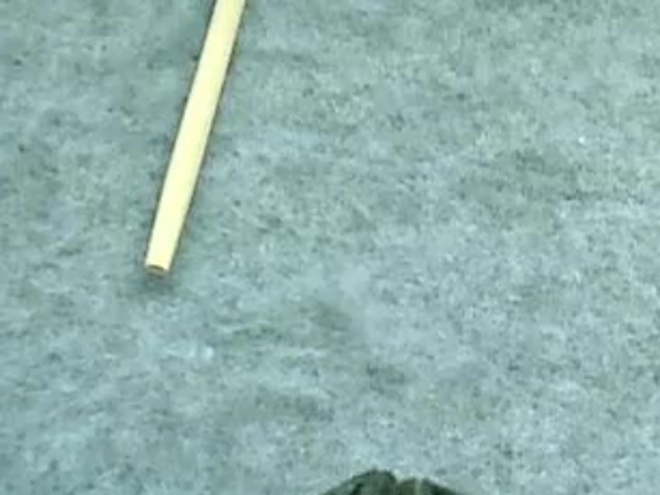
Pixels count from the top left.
distance from point (394, 459) to point (95, 115) (centimetres)? 9.3 centimetres
How far off is point (394, 125) from whoever took this picture (centimetres)? 21.6 centimetres
Could you estimate how far point (538, 211) is from the camera (centimetres)? 21.2 centimetres
How far from point (188, 465) is point (201, 265) (centimetres)? 4.0 centimetres
Tell me the distance between the camera and point (140, 132). [centimetres] 20.7 centimetres
need distance point (394, 125) to point (140, 132)
[centimetres] 5.3 centimetres
I want to know how far point (95, 115) is from the camera. [centimetres] 20.7 centimetres
